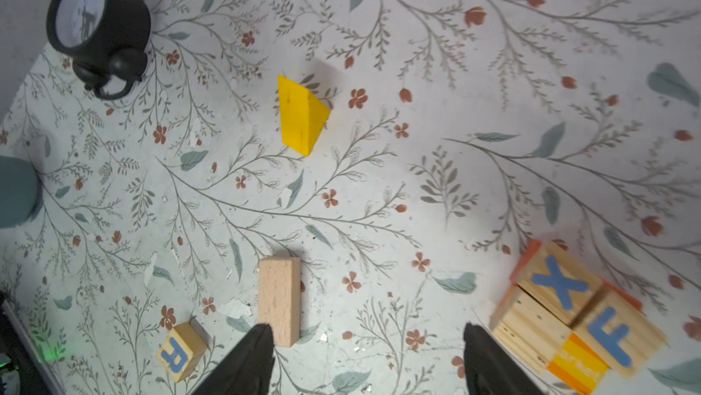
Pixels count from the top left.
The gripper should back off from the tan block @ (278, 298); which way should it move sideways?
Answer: right
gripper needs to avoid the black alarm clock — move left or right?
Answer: right
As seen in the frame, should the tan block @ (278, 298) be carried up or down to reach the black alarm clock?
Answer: up
